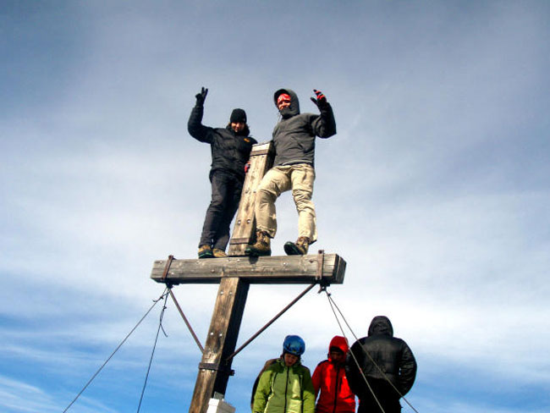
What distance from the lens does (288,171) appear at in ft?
20.0

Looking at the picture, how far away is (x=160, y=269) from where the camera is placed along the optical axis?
236 inches

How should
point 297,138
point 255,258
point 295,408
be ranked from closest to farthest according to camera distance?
point 295,408
point 255,258
point 297,138

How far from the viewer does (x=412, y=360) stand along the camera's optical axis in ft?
15.4

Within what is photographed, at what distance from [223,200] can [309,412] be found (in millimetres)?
3276

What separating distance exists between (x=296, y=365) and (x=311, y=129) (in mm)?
3328

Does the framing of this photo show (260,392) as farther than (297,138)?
No

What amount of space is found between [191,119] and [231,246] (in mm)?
2537

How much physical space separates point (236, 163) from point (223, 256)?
1.67 m

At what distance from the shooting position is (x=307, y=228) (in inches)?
217

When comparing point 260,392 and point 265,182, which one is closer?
point 260,392

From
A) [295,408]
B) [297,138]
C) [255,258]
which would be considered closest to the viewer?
[295,408]

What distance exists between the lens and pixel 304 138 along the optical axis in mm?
6367

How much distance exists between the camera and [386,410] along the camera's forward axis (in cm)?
451

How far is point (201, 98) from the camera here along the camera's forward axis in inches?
283

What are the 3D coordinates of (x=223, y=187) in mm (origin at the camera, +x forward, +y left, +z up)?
(6703, 791, 294)

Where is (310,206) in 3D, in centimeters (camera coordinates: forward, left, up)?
(575, -48, -1)

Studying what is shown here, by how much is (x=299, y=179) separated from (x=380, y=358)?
2.48 m

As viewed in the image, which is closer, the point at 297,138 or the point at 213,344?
the point at 213,344

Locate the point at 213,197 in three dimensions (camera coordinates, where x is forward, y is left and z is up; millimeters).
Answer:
(6684, 945, 137)

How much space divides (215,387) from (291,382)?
82 cm

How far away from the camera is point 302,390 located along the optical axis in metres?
4.66

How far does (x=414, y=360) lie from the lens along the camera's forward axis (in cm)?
472
